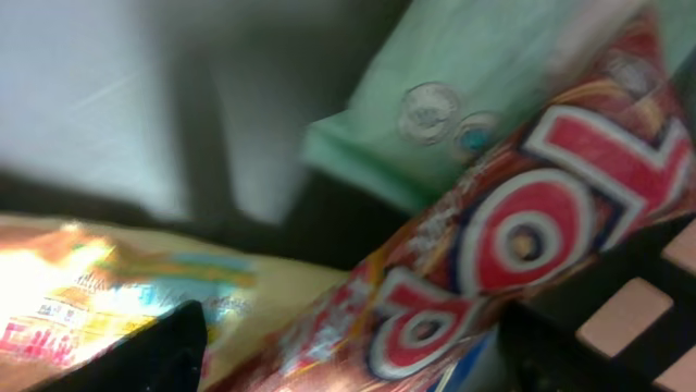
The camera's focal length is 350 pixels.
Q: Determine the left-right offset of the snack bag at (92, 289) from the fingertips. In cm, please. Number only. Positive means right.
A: -6.8
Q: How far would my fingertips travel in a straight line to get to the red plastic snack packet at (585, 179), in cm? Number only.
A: 6.6
